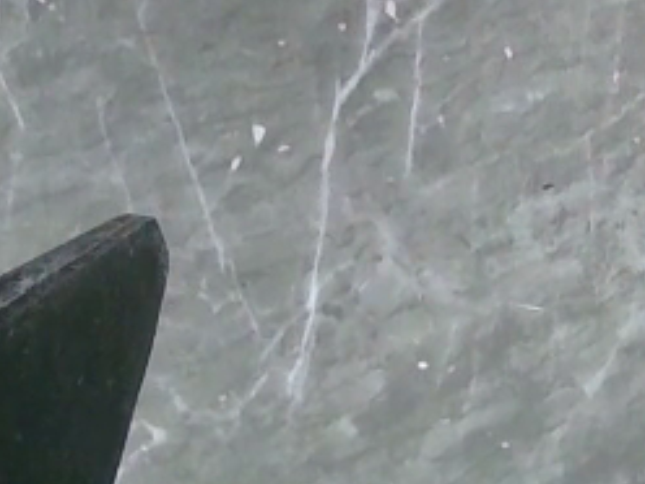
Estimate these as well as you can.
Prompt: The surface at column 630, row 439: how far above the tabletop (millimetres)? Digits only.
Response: 0

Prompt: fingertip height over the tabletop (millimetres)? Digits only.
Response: 217

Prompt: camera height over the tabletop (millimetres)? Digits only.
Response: 357

